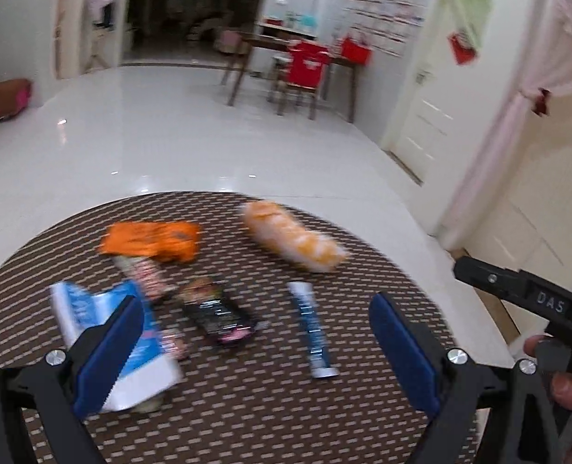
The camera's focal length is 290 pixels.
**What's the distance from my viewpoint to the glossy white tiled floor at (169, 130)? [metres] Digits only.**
1.96

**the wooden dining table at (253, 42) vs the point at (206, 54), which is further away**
point at (206, 54)

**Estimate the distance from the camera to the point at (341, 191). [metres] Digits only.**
1.90

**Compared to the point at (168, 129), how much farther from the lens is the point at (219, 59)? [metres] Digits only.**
2.10

